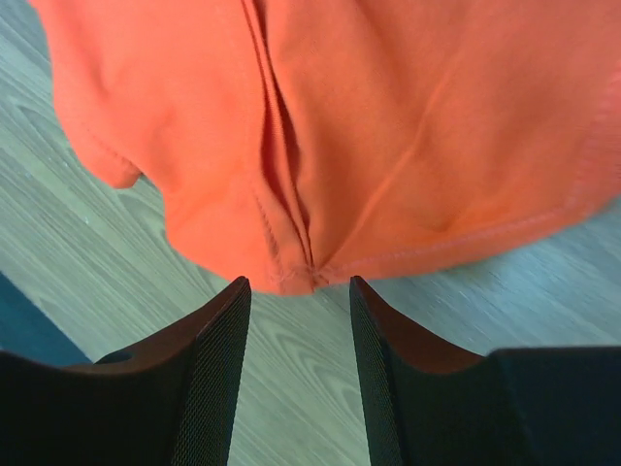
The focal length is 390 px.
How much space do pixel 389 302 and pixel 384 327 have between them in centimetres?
8.2

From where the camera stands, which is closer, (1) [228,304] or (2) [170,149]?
(1) [228,304]

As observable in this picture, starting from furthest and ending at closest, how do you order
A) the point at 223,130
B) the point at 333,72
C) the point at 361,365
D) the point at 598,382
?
the point at 223,130
the point at 333,72
the point at 361,365
the point at 598,382

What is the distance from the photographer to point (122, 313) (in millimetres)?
277

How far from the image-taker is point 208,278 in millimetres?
220

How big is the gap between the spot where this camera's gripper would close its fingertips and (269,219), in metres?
0.033

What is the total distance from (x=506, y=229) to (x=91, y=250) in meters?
0.256

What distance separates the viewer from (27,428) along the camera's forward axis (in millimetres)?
39

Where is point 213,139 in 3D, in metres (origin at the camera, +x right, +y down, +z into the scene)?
(-0.044, -0.043, 0.170)

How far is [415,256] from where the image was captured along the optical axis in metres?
0.152

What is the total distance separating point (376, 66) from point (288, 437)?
0.737ft

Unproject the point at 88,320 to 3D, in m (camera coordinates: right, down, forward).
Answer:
(-0.179, 0.068, 0.305)

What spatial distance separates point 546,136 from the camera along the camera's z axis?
0.122 m

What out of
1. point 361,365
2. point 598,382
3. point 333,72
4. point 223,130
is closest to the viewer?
point 598,382

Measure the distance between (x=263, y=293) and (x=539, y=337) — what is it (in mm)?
128

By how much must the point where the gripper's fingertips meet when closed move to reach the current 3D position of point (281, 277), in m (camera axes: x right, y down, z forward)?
(-0.009, -0.001, 0.025)

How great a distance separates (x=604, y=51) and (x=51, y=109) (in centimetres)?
26.3

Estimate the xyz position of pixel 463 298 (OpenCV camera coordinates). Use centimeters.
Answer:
(6.2, 2.6, 15.7)

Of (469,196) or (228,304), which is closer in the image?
(228,304)

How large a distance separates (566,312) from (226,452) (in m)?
0.128

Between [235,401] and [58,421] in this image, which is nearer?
[58,421]

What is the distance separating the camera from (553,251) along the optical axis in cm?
13.5

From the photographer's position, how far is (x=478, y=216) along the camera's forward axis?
5.52 inches

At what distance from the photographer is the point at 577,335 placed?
14.3 centimetres

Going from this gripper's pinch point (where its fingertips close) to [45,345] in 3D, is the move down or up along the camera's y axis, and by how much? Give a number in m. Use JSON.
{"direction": "down", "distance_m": 0.084}

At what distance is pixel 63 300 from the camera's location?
0.309 metres

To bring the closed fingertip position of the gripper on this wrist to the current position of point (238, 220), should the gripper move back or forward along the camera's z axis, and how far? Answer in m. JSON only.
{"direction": "forward", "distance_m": 0.025}
